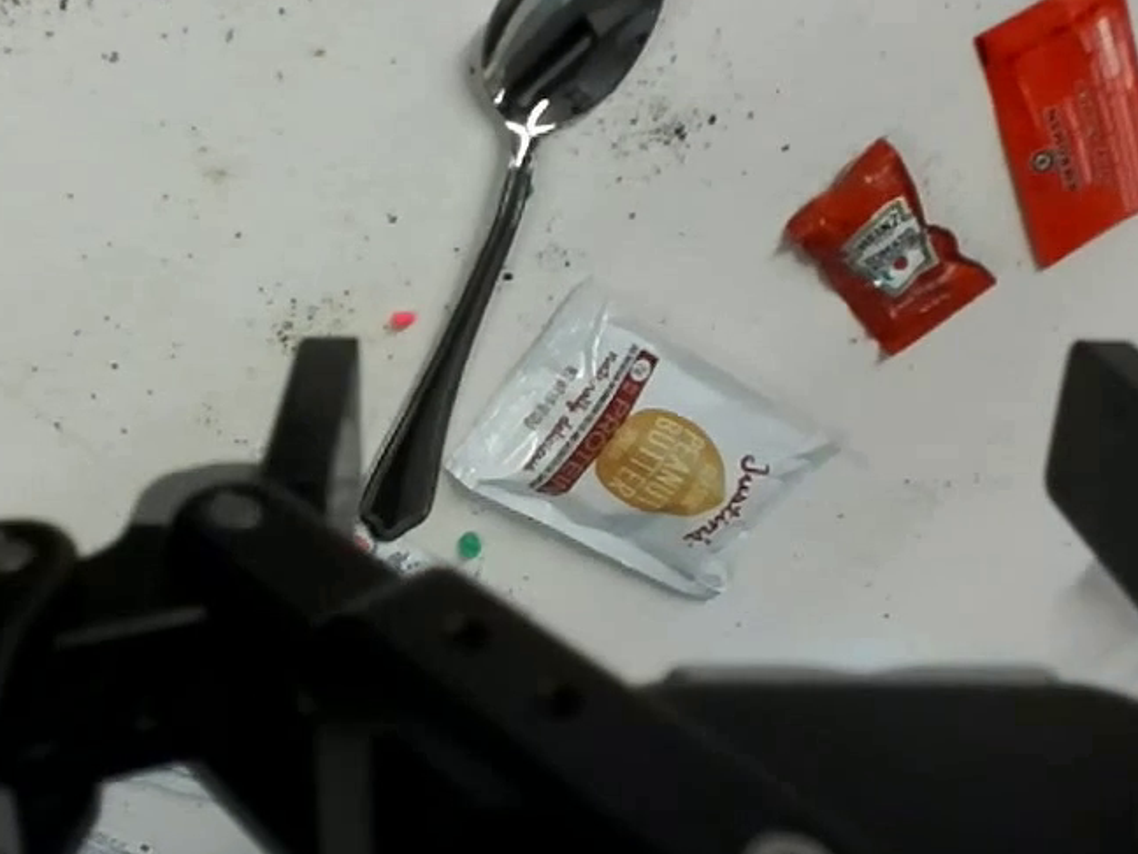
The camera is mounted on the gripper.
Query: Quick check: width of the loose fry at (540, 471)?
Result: Can't see any loose fry
Query: Please report the distance between the lens and the metal spoon at (573, 18).
Result: About 31.2 centimeters
Query: At which pixel can you see a peanut butter packet, and how far away, in cm?
Result: (647, 440), 37.7 centimeters
